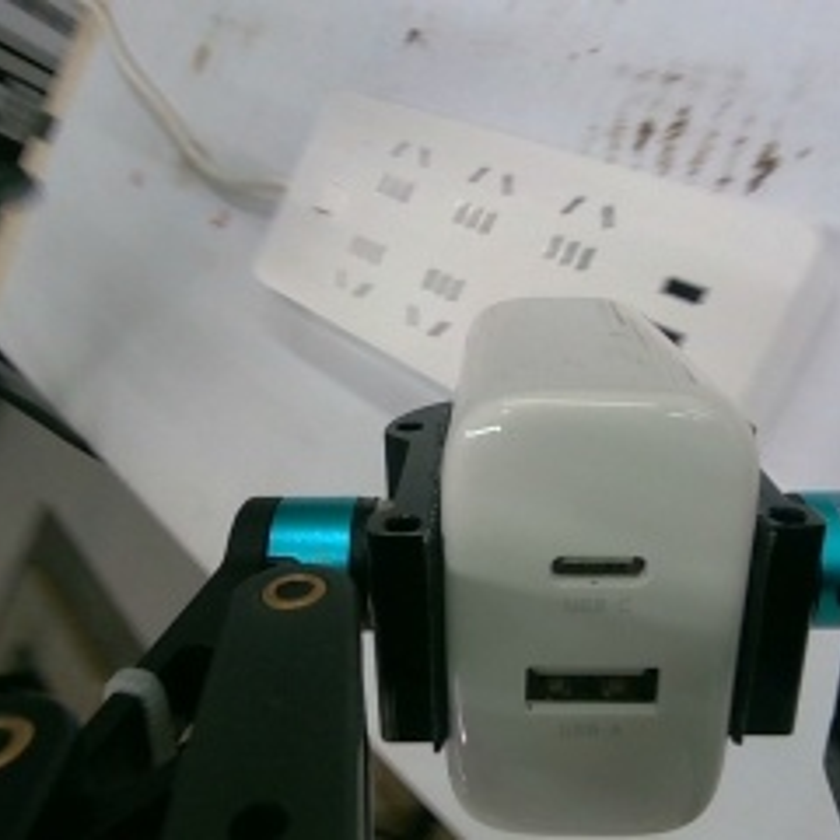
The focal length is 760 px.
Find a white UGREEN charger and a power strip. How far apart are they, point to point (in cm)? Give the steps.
White UGREEN charger: at (600, 456), depth ≈ 7.2 cm
Power strip: at (442, 218), depth ≈ 26.7 cm
Difference in the image plane ≈ 7.8 cm
Depth difference = 26.7 - 7.2 = 19.5 cm
Straight-line distance = √(difference in the image plane² + depth difference²) = √(7.8² + 19.5²) = 21.0 cm
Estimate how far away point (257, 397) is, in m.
0.349
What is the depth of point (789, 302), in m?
0.195
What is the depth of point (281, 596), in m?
0.072
